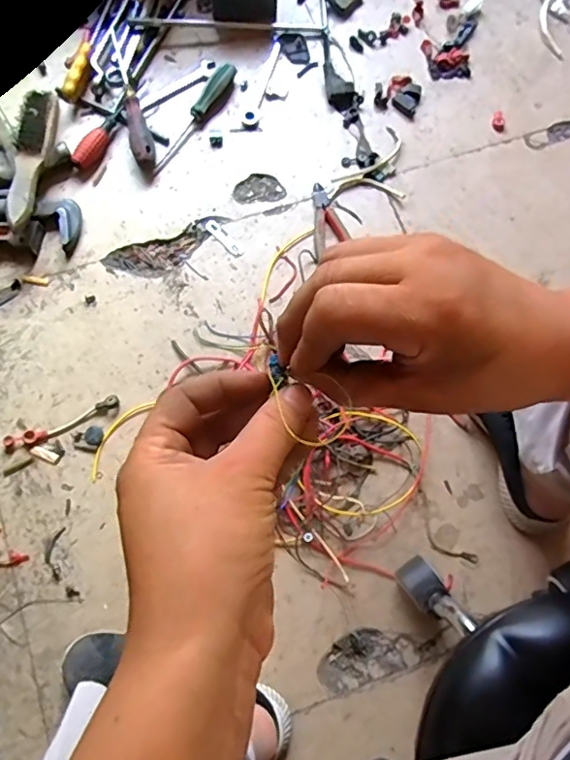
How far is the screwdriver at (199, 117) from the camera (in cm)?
77.7
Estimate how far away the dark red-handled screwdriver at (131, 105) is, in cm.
77.7
